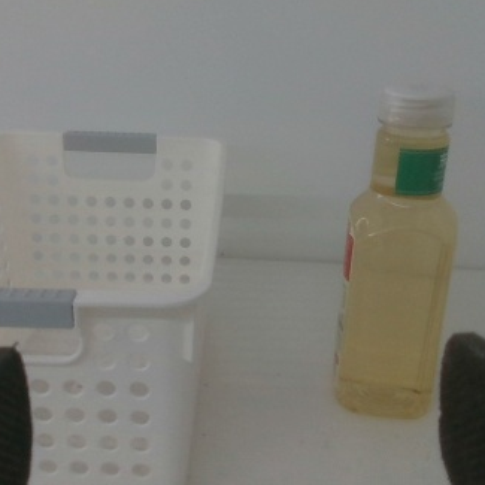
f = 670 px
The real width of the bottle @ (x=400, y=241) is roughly 0.06 m.
